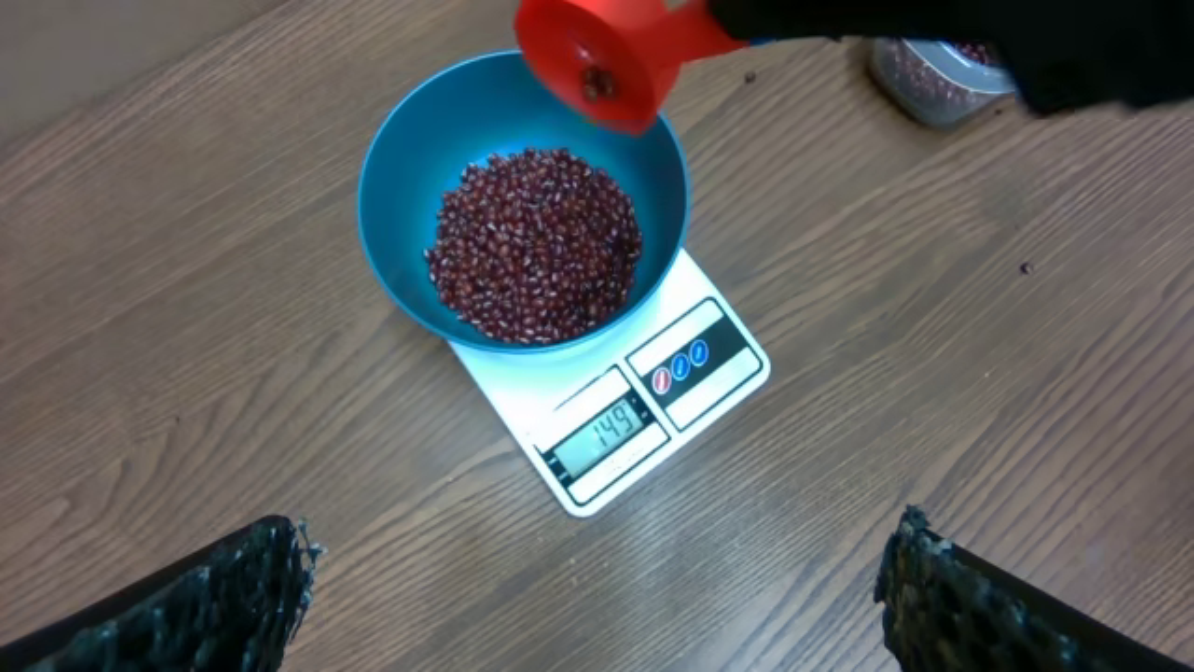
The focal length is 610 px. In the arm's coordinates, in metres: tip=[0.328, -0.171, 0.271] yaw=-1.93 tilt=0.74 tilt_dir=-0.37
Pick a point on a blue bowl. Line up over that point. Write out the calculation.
Blue bowl: pixel (478, 112)
Going straight down, the gripper lands at: (591, 527)
Error right in the image ≈ -0.068 m
Error up in the image ≈ 0.227 m
Image right, in the arm's axes = (cos(yaw), sin(yaw)) = (cos(-1.93), sin(-1.93)) = (-0.352, -0.936)
Image up, in the arm's axes = (-sin(yaw), cos(yaw)) = (0.936, -0.352)
Move = error right * image right + error up * image up = -0.068 * (-0.352, -0.936) + 0.227 * (0.936, -0.352) = (0.236, -0.016) m
Target = tip + move = (0.328, -0.171) + (0.236, -0.016) = (0.564, -0.187) m
Distance to move = sqrt(0.236^2 + (-0.016)^2) = 0.237 m
Lined up before the move (within 0.02 m)? 0.237 >= 0.02, so no
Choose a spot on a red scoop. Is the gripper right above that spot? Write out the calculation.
Red scoop: pixel (627, 38)
Going straight down, the gripper lands at: (591, 527)
Error right in the image ≈ 0.010 m
Error up in the image ≈ 0.156 m
Image right, in the arm's axes = (cos(yaw), sin(yaw)) = (cos(-1.93), sin(-1.93)) = (-0.352, -0.936)
Image up, in the arm's axes = (-sin(yaw), cos(yaw)) = (0.936, -0.352)
Move = error right * image right + error up * image up = 0.010 * (-0.352, -0.936) + 0.156 * (0.936, -0.352) = (0.142, -0.064) m
Target = tip + move = (0.328, -0.171) + (0.142, -0.064) = (0.470, -0.235) m
Distance to move = sqrt(0.142^2 + (-0.064)^2) = 0.156 m
Lined up (within 0.02 m)? 0.156 >= 0.02, so no
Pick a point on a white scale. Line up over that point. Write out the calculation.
White scale: pixel (603, 404)
Going straight down, the gripper lands at: (591, 527)
Error right in the image ≈ 0.006 m
Error up in the image ≈ 0.070 m
Image right, in the arm's axes = (cos(yaw), sin(yaw)) = (cos(-1.93), sin(-1.93)) = (-0.352, -0.936)
Image up, in the arm's axes = (-sin(yaw), cos(yaw)) = (0.936, -0.352)
Move = error right * image right + error up * image up = 0.006 * (-0.352, -0.936) + 0.070 * (0.936, -0.352) = (0.063, -0.030) m
Target = tip + move = (0.328, -0.171) + (0.063, -0.030) = (0.391, -0.201) m
Distance to move = sqrt(0.063^2 + (-0.030)^2) = 0.070 m
Lined up before the move (within 0.02 m)? 0.070 >= 0.02, so no
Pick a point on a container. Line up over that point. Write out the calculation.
Container: pixel (943, 84)
Going straight down, the gripper lands at: (591, 527)
Error right in the image ≈ 0.219 m
Error up in the image ≈ 0.268 m
Image right, in the arm's axes = (cos(yaw), sin(yaw)) = (cos(-1.93), sin(-1.93)) = (-0.352, -0.936)
Image up, in the arm's axes = (-sin(yaw), cos(yaw)) = (0.936, -0.352)
Move = error right * image right + error up * image up = 0.219 * (-0.352, -0.936) + 0.268 * (0.936, -0.352) = (0.174, -0.299) m
Target = tip + move = (0.328, -0.171) + (0.174, -0.299) = (0.502, -0.470) m
Distance to move = sqrt(0.174^2 + (-0.299)^2) = 0.346 m
Lined up before the move (within 0.02 m)? 0.346 >= 0.02, so no
